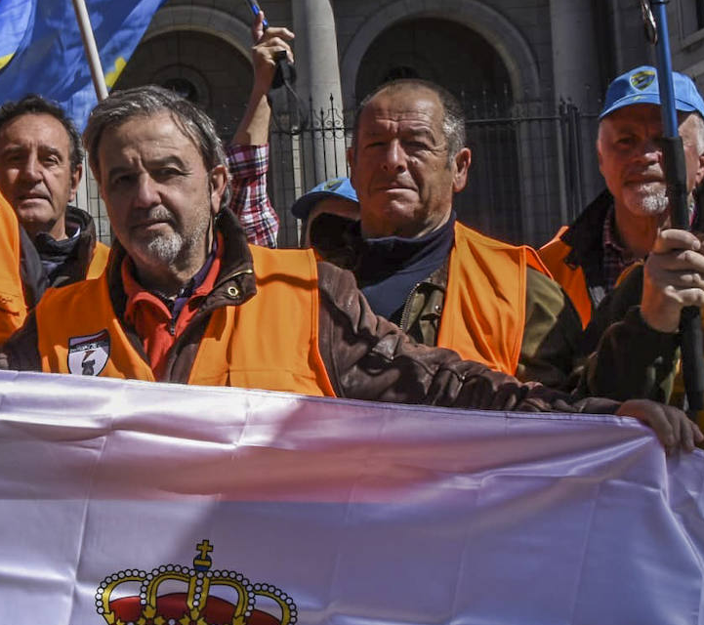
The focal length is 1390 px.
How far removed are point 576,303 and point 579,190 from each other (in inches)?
682

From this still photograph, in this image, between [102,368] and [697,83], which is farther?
[697,83]

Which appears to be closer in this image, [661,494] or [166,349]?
[661,494]

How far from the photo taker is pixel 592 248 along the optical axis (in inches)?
179

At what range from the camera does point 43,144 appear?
15.7 feet

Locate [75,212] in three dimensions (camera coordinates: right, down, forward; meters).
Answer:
(-1.06, -0.38, 5.27)

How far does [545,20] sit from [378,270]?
25243 mm

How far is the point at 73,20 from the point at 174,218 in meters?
4.03

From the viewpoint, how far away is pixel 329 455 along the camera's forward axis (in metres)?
2.71

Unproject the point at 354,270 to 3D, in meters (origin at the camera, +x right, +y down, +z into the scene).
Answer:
(0.01, -0.12, 3.97)

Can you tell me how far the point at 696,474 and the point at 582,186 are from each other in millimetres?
20354

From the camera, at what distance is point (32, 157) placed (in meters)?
4.74

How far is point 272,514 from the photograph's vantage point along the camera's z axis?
2.68 meters

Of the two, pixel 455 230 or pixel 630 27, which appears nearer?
pixel 455 230

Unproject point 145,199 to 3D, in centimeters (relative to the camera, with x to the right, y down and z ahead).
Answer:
(-46, -25, 311)

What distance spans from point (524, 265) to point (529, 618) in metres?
1.38

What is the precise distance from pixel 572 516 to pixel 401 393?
1.84 ft

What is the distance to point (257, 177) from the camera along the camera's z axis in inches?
203

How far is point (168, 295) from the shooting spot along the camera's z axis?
318 cm

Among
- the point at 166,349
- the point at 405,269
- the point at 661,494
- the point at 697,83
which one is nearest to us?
the point at 661,494

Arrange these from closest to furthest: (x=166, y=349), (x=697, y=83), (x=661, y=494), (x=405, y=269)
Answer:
(x=661, y=494)
(x=166, y=349)
(x=405, y=269)
(x=697, y=83)

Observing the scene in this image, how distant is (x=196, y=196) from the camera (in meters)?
3.17

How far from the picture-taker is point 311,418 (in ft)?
9.00
